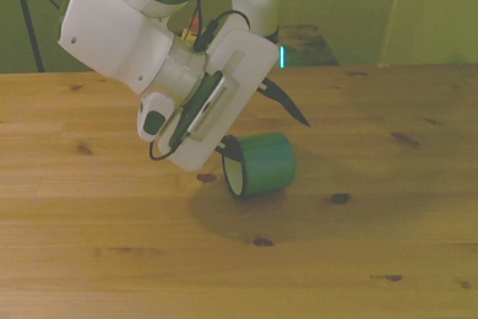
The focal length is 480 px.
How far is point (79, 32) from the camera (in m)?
0.532
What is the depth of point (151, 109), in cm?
58.2
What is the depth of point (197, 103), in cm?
60.6
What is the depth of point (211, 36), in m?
0.590
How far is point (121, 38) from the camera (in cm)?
53.9
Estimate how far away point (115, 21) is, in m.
0.538
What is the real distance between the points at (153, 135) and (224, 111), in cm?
9.6
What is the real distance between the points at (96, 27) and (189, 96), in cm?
13.9
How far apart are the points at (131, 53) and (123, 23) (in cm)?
3.4
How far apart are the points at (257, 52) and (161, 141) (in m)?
0.164
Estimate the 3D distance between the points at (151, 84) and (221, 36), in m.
0.104
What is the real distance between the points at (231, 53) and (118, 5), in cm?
14.7
